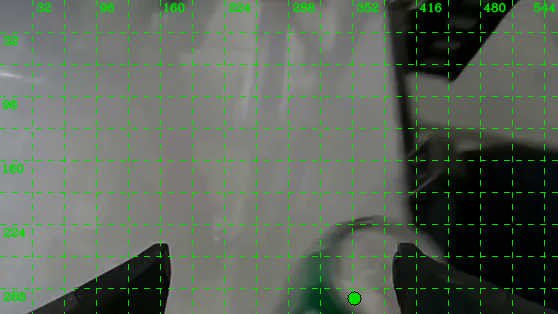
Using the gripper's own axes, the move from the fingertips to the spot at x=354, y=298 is 3.4 cm right, 3.6 cm down and 3.4 cm forward.
